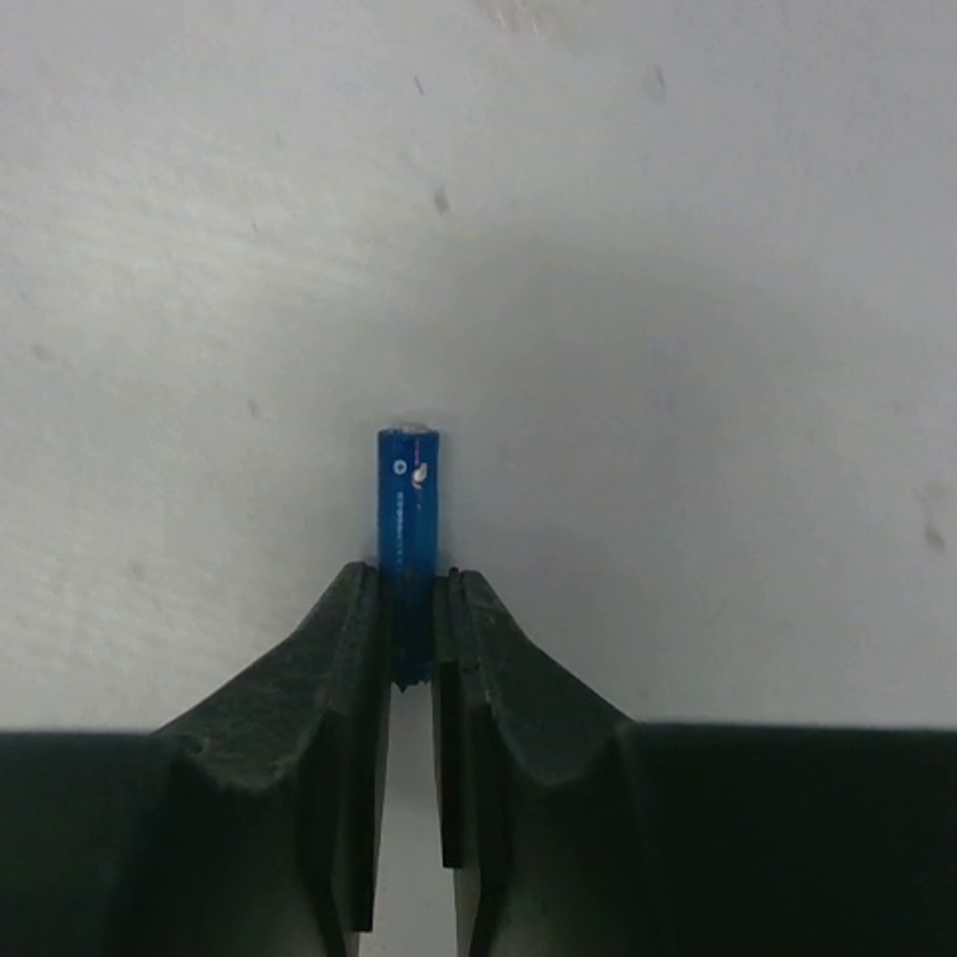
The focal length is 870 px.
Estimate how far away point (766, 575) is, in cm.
14.9
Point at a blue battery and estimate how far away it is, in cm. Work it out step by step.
Pixel: (407, 447)
Edge pixels: (404, 686), (409, 427)
Size in pixels = sqrt((409 - 404)^2 + (686 - 427)^2) = 259 px
Actual size ≈ 4.3 cm
Depth = focal length * actual size / size in pixels = 870 * 4.3 / 259 = 14.4 cm
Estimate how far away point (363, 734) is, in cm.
10.9
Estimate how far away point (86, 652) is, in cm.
14.9
